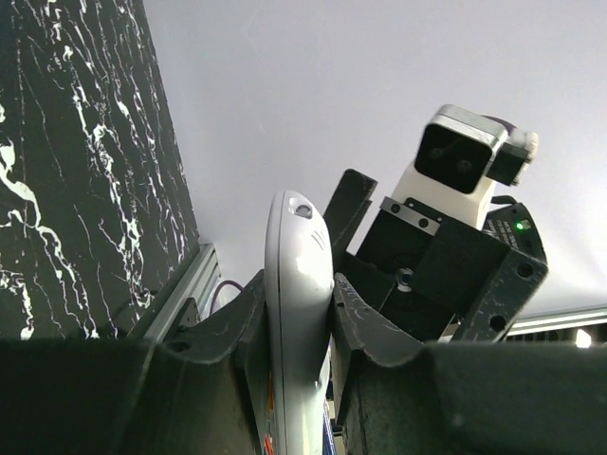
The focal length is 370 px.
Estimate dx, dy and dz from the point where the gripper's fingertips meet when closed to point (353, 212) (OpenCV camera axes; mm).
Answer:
(31, -30, 75)

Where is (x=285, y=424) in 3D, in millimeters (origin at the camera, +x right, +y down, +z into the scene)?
(-6, 60, 113)

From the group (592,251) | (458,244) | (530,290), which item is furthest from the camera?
(592,251)

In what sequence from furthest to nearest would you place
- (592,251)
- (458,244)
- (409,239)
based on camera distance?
(592,251) > (409,239) > (458,244)

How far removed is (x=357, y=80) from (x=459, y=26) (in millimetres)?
203

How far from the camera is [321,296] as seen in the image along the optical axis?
10.9 centimetres

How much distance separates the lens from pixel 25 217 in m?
0.271

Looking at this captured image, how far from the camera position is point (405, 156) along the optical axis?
2.404ft

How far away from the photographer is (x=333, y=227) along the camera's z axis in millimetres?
223

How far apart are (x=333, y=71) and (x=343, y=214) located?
53.6 centimetres

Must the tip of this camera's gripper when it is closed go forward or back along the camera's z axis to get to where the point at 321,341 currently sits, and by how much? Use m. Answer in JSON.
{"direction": "back", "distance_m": 0.036}

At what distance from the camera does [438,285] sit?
0.733 feet

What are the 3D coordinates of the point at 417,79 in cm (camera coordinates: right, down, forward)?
(21.1, -28.4, 68.6)

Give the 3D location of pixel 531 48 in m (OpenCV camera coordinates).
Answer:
(0.417, -0.335, 0.672)

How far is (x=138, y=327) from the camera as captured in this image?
0.421 meters

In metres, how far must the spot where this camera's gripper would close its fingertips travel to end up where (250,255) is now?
0.654

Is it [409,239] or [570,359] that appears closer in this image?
[570,359]

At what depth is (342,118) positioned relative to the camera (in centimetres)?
70.6

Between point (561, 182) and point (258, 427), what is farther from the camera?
point (561, 182)

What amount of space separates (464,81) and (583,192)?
0.358 m

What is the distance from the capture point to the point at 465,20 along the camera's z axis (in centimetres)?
65.5

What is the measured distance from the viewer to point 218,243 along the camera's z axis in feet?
2.558

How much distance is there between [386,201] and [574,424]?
221 mm

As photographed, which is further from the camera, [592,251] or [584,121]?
[592,251]

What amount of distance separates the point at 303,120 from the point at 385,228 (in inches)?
19.94

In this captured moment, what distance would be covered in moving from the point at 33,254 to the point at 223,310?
252 millimetres

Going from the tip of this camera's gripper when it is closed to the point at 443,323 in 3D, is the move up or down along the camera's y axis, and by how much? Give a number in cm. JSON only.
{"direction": "down", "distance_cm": 3.8}
